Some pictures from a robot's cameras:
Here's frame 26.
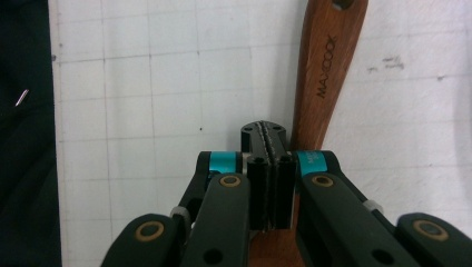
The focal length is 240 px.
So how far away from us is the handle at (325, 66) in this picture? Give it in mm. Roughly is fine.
Approximately 95mm.
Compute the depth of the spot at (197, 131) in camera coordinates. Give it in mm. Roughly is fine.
Approximately 115mm.
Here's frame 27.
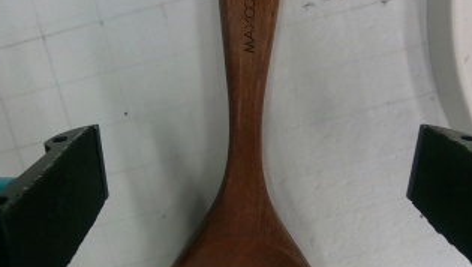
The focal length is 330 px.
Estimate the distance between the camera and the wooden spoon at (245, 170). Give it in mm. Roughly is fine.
Approximately 118mm.
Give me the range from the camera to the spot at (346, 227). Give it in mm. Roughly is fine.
Approximately 137mm.
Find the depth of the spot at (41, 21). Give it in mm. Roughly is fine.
Approximately 121mm.
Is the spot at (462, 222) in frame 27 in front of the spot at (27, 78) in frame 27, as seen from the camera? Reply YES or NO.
YES.
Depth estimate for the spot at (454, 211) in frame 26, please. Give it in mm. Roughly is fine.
Approximately 105mm.
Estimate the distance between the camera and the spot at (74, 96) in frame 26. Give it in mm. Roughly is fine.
Approximately 121mm.
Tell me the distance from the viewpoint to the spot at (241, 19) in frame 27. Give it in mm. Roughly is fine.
Approximately 110mm.
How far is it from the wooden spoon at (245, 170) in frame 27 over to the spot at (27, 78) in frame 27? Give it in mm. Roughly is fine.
Approximately 93mm.
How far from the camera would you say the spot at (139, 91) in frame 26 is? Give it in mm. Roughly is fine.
Approximately 117mm.
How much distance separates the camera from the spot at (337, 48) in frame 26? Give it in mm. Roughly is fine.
Approximately 95mm.
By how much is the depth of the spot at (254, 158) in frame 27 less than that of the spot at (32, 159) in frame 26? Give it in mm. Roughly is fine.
102mm.
